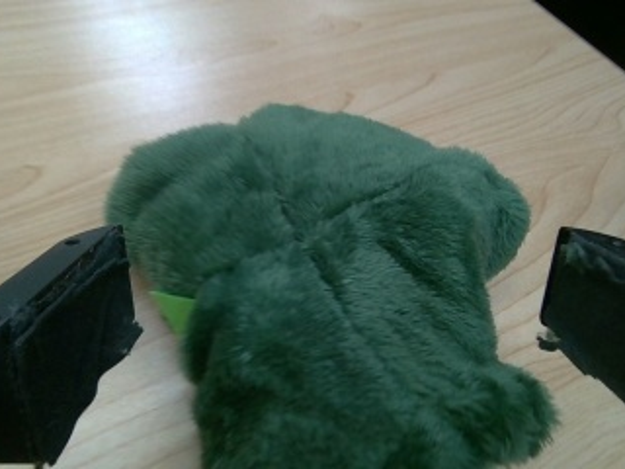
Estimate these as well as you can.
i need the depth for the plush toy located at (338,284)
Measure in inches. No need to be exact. 5 in
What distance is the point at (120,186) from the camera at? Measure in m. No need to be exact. 0.15 m
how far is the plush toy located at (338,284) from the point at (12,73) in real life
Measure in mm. 214 mm
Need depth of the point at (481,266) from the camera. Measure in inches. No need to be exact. 5 in
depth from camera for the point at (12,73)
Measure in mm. 212 mm
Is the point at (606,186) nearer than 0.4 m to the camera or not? Yes
